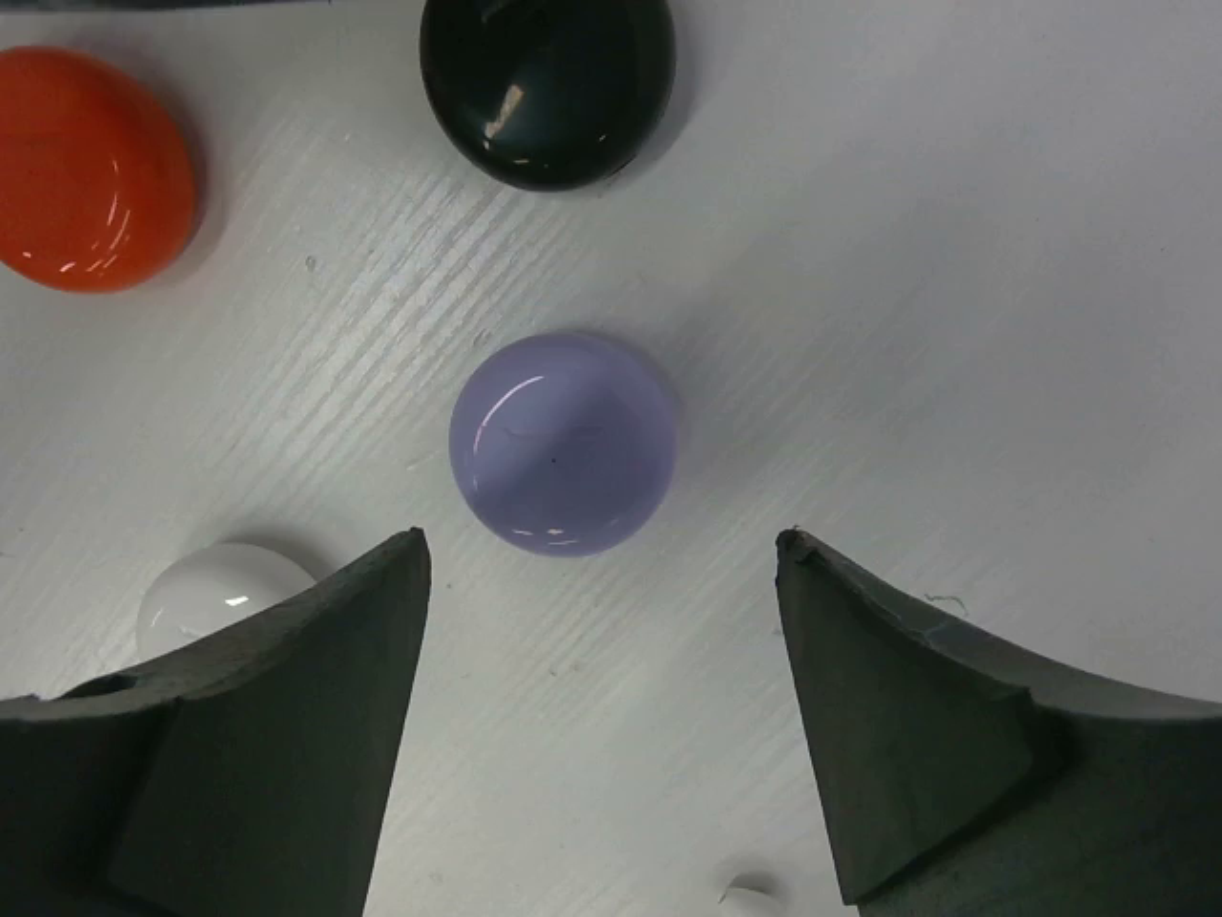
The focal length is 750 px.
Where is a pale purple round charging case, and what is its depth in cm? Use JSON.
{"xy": [562, 425], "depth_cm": 15.2}
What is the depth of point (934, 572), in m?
0.172
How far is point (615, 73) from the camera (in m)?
0.135
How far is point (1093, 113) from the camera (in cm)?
14.5
